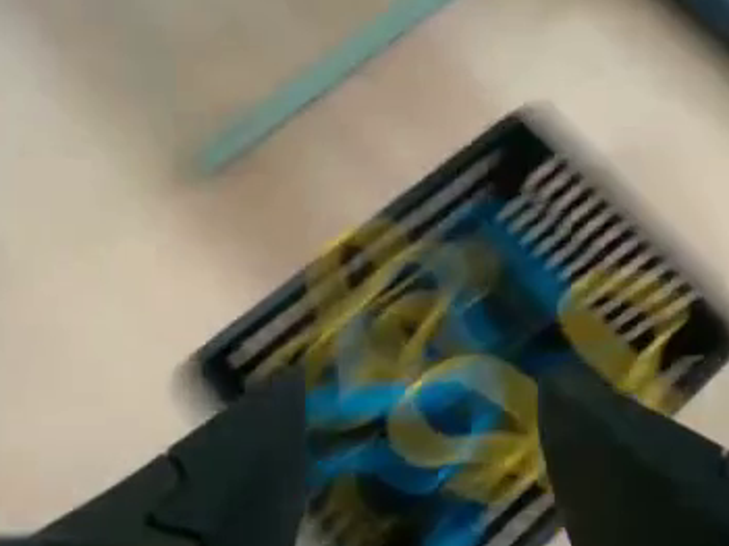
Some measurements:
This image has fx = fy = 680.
[request] Estimate depth: the point at x=98, y=254. In cm, please. Use a full sentence.
[reply] The depth of the point at x=98, y=254 is 27.6 cm.
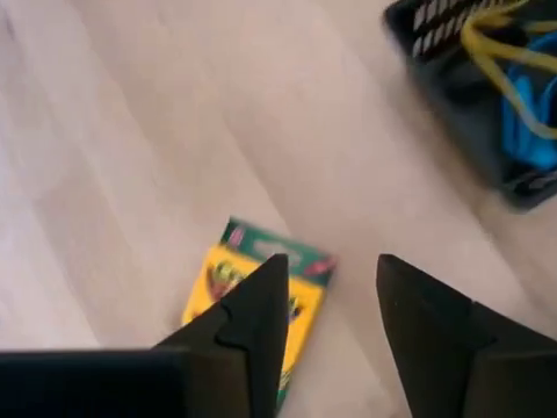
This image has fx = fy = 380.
[request] Estimate depth: the point at x=173, y=218. In cm, please. Use a full sentence.
[reply] The depth of the point at x=173, y=218 is 24.6 cm.
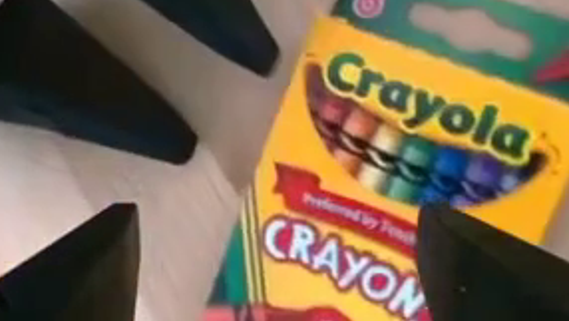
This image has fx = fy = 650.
[request] Estimate depth: the point at x=331, y=110. In cm, please. Use a full sentence.
[reply] The depth of the point at x=331, y=110 is 17.0 cm.
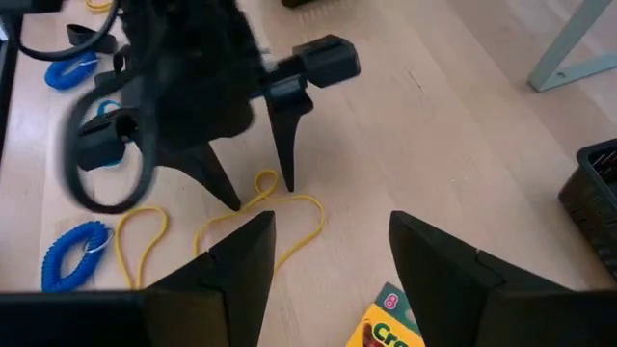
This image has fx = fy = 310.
[request] Estimate depth: the point at x=207, y=175. In cm, please. Use a full sentence.
[reply] The depth of the point at x=207, y=175 is 22.2 cm.
